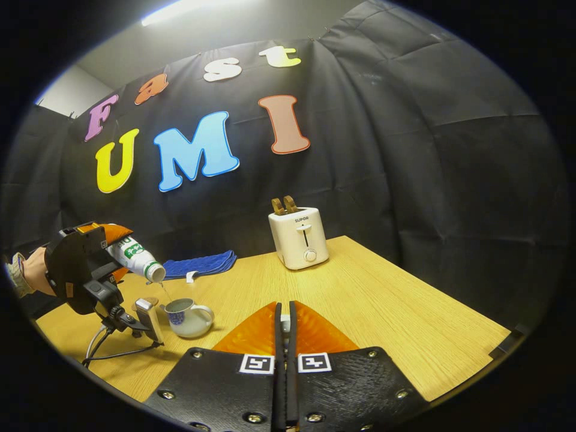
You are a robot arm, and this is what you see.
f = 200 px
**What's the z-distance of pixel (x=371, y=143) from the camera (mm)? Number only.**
596

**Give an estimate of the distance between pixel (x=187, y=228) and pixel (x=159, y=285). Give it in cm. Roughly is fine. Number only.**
28

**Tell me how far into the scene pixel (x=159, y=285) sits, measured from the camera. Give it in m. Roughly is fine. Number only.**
0.49

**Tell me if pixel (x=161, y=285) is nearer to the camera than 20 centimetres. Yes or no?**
No

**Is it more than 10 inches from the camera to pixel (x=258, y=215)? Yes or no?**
Yes

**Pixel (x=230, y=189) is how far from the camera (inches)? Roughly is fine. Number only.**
27

